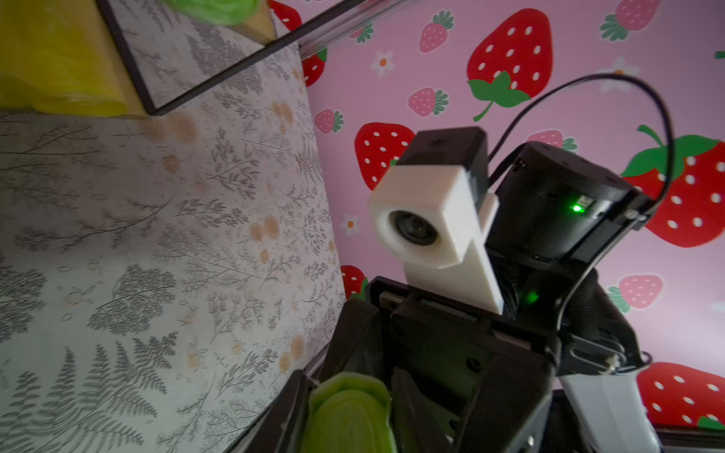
Q: How far off is the spot at pixel (x=200, y=381) from whoever took this picture?
A: about 0.28 m
Q: Say which is nearer to the lens: the spot at pixel (x=174, y=76) or the spot at pixel (x=569, y=209).
A: the spot at pixel (x=569, y=209)
Q: Please report the distance between the lens and the spot at pixel (x=164, y=270).
A: about 0.26 m
Q: Estimate the distance between the camera and the spot at pixel (x=284, y=267).
A: about 0.45 m
